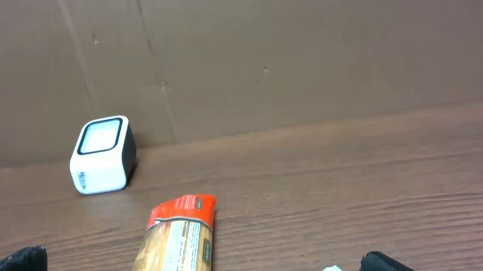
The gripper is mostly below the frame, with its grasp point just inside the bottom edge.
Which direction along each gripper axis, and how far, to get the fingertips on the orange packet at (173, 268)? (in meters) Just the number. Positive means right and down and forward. [-0.030, 0.154, 0.154]
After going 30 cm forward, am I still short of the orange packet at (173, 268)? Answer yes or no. No
